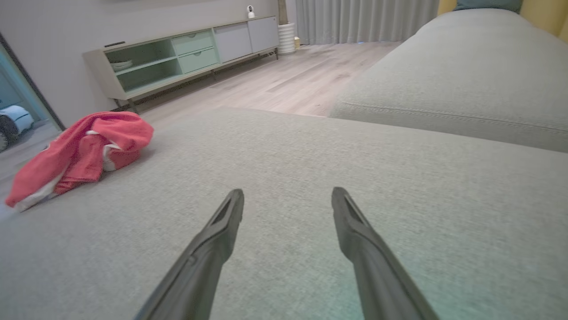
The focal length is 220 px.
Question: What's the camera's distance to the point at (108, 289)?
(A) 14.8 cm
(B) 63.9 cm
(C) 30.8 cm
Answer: (A) 14.8 cm

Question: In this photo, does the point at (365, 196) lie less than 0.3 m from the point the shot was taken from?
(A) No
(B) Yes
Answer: (B) Yes

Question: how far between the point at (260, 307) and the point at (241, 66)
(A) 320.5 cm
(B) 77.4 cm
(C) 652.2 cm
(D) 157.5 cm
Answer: (A) 320.5 cm

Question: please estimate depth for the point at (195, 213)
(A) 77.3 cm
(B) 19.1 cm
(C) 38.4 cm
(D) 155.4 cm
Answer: (B) 19.1 cm

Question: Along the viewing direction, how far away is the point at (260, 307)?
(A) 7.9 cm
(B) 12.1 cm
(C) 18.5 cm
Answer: (B) 12.1 cm

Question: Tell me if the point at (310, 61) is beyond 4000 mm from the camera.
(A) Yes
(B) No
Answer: (B) No

